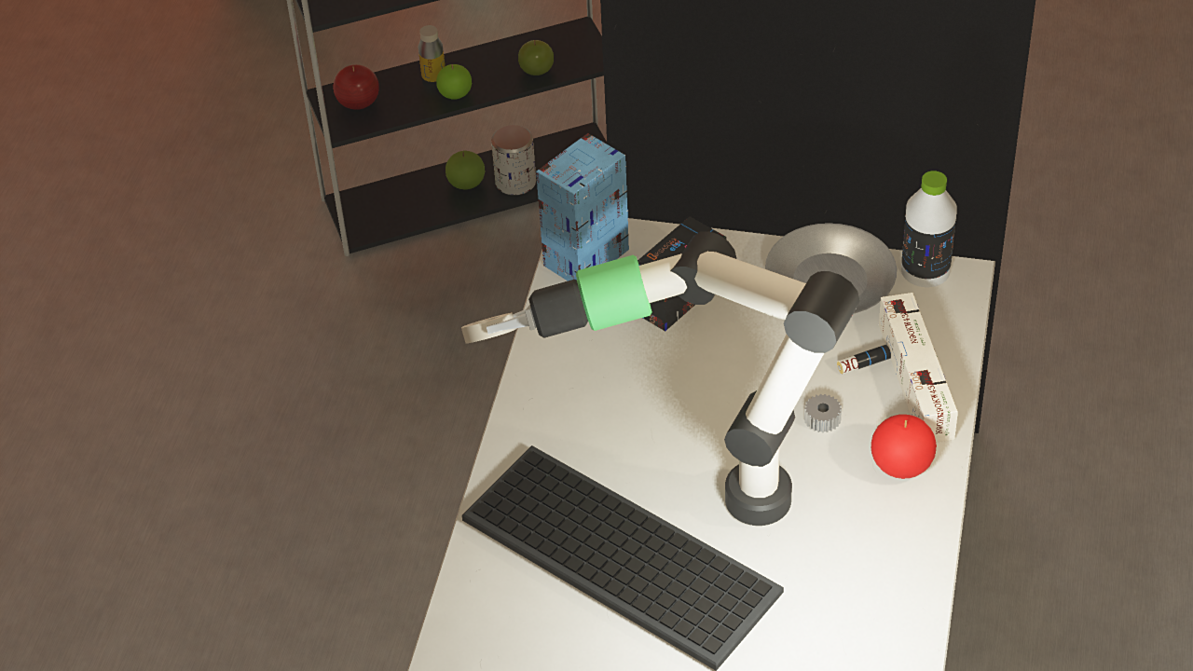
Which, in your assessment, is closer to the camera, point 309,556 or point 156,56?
point 309,556

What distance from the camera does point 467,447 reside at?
3625 mm

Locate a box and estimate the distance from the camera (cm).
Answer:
(582, 207), 273.8 cm

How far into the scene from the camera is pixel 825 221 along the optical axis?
3335 millimetres

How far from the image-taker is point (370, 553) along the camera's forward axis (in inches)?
137.17

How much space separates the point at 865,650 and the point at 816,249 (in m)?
0.617

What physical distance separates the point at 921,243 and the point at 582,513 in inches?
22.06

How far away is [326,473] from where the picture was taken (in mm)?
3598

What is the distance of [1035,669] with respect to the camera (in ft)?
10.786

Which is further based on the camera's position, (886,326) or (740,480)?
(886,326)

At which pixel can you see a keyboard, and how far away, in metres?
(624,556), 2.511 metres

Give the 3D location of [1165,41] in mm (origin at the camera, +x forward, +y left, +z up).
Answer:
(4259, -1087, 562)

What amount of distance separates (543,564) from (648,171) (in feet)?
3.191

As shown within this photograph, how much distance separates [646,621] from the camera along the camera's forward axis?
2452 mm

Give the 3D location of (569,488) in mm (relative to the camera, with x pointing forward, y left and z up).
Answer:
(2582, 32, -177)

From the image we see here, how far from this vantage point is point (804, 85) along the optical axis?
124.12 inches

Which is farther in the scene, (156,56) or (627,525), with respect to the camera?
(156,56)

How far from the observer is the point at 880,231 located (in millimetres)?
3327

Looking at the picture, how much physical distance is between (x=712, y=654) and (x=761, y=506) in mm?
198
